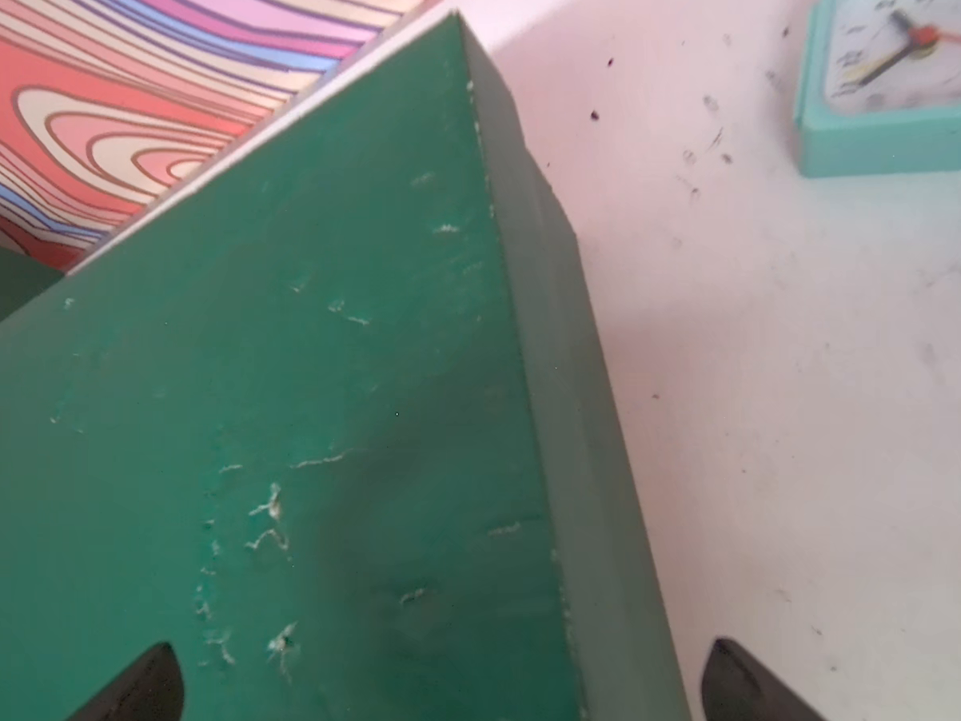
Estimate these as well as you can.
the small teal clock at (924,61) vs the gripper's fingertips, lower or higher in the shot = higher
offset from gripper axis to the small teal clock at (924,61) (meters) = 0.149 to the right, 0.092 up
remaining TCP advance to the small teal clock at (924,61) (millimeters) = 130
